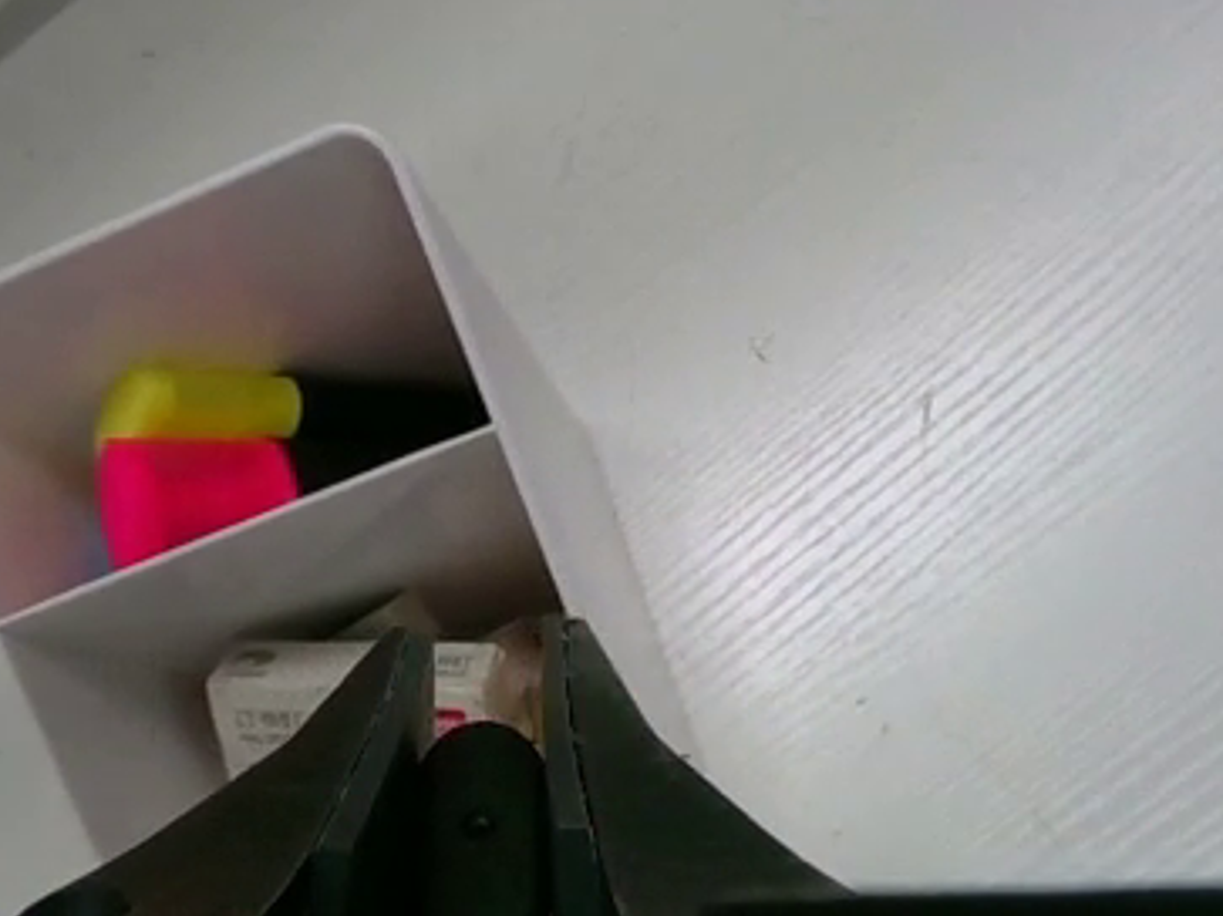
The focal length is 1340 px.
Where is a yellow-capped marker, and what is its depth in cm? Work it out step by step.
Position in the image: (163, 402)
Endpoints: (101, 405), (296, 398)
Span in the image = sqrt((296 - 101)**2 + (405 - 398)**2) = 195 px
Physical span ~ 3.7 cm
Distance from the camera = focal length * physical span / span in the image = 1340 * 3.7 / 195 = 25.4 cm
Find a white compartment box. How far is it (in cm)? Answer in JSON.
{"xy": [311, 260], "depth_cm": 23.4}
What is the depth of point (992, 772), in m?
0.283
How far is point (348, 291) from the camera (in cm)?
24.6
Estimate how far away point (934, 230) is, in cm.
31.8
